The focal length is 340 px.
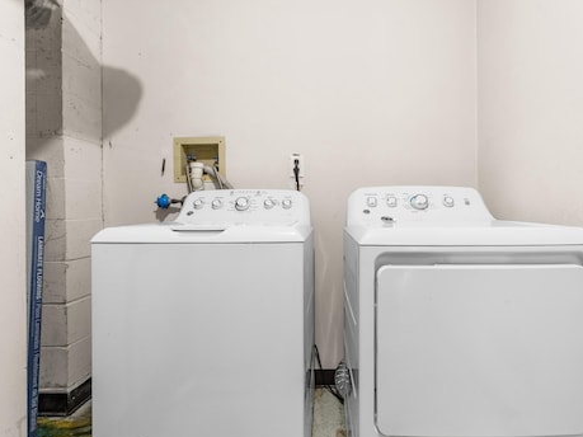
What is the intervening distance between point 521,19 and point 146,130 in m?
1.71

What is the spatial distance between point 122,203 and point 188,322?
1.08 metres

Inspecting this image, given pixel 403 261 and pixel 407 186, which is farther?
pixel 407 186

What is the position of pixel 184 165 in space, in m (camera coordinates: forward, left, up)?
(1.77, 0.52, 0.27)

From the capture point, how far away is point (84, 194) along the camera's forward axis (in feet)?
5.49

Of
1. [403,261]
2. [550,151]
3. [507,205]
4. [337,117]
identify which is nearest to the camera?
[403,261]

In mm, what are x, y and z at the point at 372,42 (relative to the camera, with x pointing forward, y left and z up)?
(1647, -406, 873)

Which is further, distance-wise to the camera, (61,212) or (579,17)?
(61,212)

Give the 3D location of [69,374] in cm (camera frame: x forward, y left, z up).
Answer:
(158, 94, -66)

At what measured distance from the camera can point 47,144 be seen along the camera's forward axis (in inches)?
60.8

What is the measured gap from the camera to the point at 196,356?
962 millimetres

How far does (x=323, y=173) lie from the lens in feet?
5.58

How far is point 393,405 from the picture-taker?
0.82 m

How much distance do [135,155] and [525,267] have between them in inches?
67.9

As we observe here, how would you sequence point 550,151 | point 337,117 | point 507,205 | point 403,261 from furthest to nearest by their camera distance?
point 337,117, point 507,205, point 550,151, point 403,261

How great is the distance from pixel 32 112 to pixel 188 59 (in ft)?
2.31

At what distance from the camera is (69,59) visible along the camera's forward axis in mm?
1575

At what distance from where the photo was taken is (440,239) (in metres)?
0.80

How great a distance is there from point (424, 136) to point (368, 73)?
420 mm

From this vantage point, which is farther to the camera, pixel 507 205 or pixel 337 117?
pixel 337 117

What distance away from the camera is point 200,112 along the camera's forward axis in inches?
68.7

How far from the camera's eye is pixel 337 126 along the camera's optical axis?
1.68 meters

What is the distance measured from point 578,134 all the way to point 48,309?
2.08 m
